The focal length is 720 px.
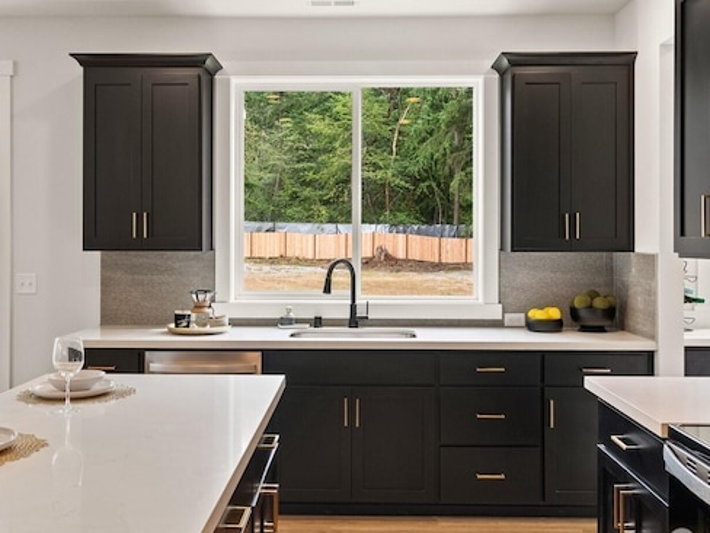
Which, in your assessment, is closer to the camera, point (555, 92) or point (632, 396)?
point (632, 396)

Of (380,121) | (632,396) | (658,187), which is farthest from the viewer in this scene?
(380,121)

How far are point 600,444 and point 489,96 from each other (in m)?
2.29

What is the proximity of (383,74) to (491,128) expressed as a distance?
700 mm

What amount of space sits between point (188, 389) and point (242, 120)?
7.72 ft

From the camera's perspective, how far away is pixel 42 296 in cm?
418

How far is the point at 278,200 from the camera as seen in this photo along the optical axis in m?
4.32

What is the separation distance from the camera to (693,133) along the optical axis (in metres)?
2.62

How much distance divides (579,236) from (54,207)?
2978mm

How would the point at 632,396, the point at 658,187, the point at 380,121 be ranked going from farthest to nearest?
1. the point at 380,121
2. the point at 658,187
3. the point at 632,396

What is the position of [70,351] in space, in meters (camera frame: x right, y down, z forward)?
(-0.79, 0.24, 1.98)

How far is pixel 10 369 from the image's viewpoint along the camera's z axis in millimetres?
4195

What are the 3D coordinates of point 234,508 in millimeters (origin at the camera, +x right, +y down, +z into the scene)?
(-272, 548, 1633)

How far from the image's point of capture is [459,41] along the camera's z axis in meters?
4.17

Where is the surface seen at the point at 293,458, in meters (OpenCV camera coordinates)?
(-0.31, 0.96, 3.60)

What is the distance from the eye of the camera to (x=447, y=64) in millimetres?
4168

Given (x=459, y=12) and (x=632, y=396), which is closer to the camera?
(x=632, y=396)

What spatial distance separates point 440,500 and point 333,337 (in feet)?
3.23

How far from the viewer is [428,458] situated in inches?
143

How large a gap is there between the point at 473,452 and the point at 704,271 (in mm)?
2099

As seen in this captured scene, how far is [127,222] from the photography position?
3860 millimetres

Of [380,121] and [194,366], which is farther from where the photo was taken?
[380,121]

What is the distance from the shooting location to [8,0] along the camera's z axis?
3.85 metres
